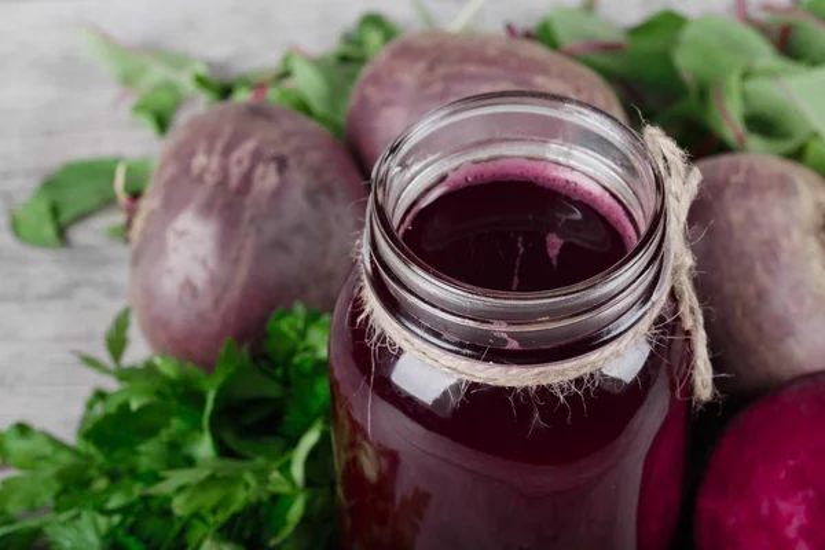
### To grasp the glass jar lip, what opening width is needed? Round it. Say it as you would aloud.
seven centimetres

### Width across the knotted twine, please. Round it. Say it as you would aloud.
eight centimetres

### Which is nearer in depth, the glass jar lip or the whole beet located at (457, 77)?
the glass jar lip

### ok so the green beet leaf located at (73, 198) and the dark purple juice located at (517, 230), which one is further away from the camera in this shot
the green beet leaf

